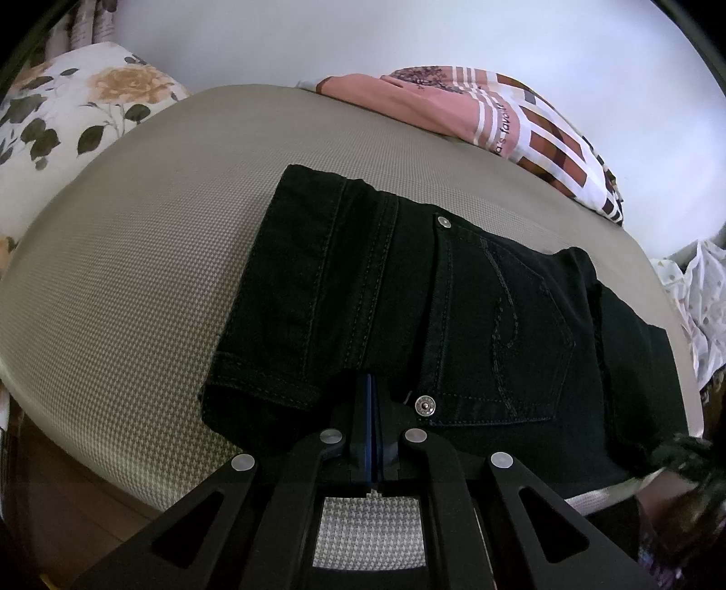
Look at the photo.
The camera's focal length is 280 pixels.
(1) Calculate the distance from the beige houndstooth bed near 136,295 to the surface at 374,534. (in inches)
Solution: 7.1 in
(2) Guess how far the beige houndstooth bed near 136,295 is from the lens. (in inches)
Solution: 5.0 in
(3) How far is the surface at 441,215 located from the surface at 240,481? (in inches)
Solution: 6.9 in
